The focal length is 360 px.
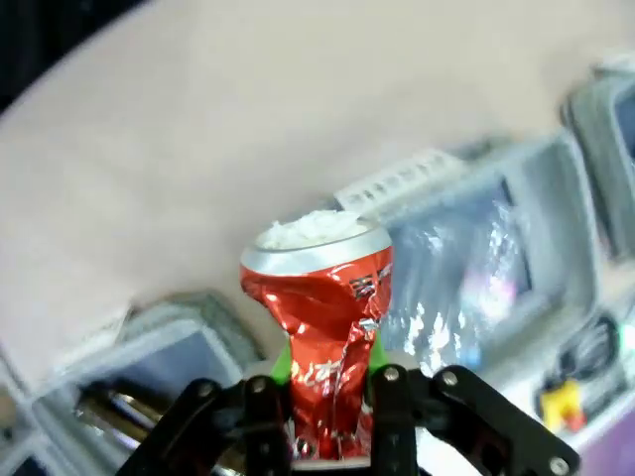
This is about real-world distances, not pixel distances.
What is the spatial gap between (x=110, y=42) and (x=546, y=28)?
528 mm

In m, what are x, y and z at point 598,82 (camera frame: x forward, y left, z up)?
(0.281, -0.311, 0.177)

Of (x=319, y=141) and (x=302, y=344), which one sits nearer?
(x=302, y=344)

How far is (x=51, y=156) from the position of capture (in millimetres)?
332

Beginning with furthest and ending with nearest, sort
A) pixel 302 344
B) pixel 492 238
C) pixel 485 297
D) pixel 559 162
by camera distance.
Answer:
pixel 492 238 > pixel 485 297 > pixel 559 162 > pixel 302 344

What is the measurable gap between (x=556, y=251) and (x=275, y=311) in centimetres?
36.0

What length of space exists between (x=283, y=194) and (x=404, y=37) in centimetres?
21.3

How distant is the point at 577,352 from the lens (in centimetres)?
53.3

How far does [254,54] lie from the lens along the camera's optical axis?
0.329 m

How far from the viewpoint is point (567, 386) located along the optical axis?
511 millimetres

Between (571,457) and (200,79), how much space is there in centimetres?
39.3

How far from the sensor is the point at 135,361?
1.193 feet

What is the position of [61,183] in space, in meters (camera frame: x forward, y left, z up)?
(0.338, 0.295, 0.068)

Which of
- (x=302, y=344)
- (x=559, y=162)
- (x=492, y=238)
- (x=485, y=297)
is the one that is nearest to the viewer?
(x=302, y=344)

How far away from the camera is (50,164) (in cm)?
33.3

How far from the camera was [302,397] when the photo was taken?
0.347 ft

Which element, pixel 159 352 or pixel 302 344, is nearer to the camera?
pixel 302 344

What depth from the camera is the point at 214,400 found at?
100mm

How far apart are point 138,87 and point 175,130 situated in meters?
0.069

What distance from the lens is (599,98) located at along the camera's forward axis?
272 mm

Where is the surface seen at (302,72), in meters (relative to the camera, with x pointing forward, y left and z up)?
(0.334, 0.015, 0.171)

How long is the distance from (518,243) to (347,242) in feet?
1.086
